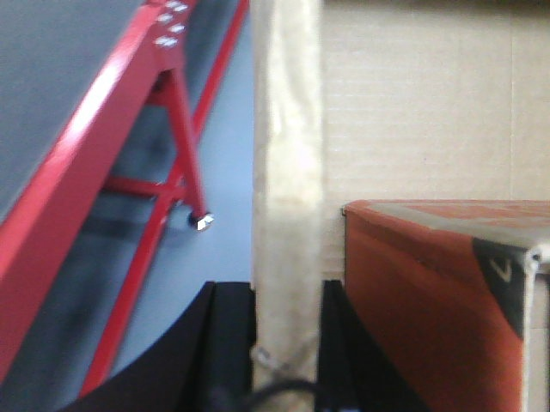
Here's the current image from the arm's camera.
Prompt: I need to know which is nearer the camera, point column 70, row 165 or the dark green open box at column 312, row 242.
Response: I don't see a dark green open box.

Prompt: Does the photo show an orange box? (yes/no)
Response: Yes

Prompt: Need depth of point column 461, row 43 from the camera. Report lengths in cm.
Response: About 25.7 centimetres from the camera.

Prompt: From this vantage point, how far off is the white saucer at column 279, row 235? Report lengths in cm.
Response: The camera can't see the white saucer from here.

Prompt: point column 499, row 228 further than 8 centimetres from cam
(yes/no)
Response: Yes

